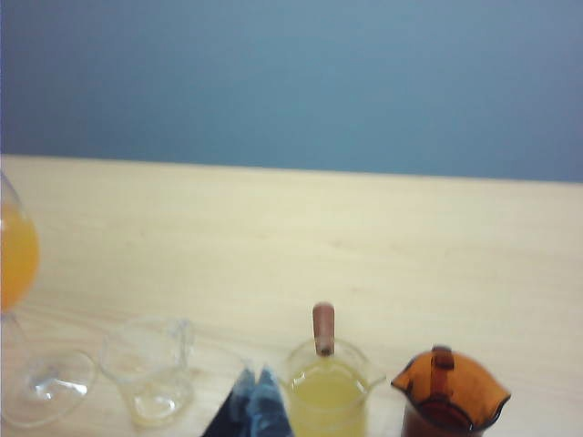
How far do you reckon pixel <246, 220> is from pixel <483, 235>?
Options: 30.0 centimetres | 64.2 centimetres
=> 30.0 centimetres
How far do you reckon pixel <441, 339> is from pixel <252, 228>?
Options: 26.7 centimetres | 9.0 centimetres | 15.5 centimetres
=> 26.7 centimetres
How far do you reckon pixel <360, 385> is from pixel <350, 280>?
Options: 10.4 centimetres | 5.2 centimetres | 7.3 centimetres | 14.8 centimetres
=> 14.8 centimetres
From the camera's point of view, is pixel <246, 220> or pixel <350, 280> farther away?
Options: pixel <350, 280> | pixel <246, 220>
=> pixel <246, 220>
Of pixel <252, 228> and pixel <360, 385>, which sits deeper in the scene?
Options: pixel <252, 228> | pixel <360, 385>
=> pixel <252, 228>
